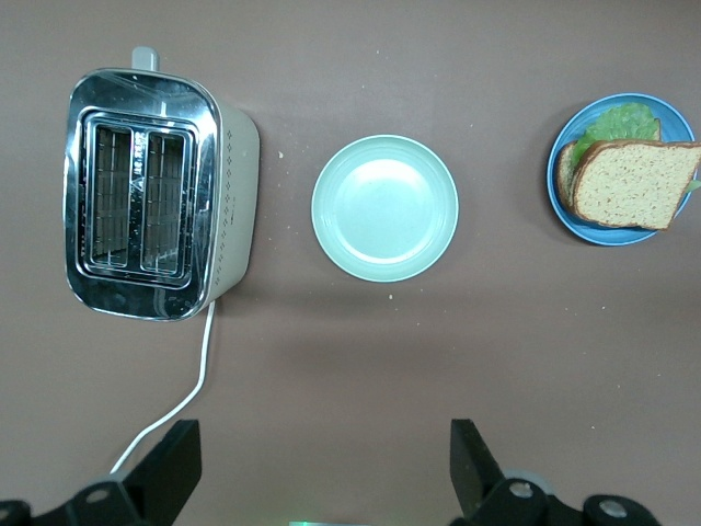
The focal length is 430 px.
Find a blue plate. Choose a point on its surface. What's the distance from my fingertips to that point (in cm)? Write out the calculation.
Where the fingertips would meet: pixel (327, 428), depth ≈ 16.4 cm
Blue plate: pixel (386, 194), depth ≈ 59.1 cm
Forward = object depth - fingertip depth = 59.1 - 16.4 = 42.7 cm
Right of the fingertips ≈ 5.5 cm
Down from the fingertips ≈ -16.4 cm
Distance = sqrt(forward^2 + right^2 + down^2) = sqrt(42.7^2 + 5.5^2 + (-16.4)^2) = 46.1 cm
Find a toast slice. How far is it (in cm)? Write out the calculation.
Pixel: (631, 181)
Edges: (634, 226), (637, 141)
Span in the image = sqrt((637 - 634)^2 + (226 - 141)^2) = 85 px
True span ≈ 11.1 cm
Distance from the camera = focal length * true span / span in the image = 430 * 11.1 / 85 = 56.2 cm
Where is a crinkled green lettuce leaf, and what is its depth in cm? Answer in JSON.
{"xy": [629, 121], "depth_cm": 53.9}
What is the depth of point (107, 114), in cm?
40.3
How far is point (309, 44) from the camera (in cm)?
56.3
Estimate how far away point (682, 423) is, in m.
0.650
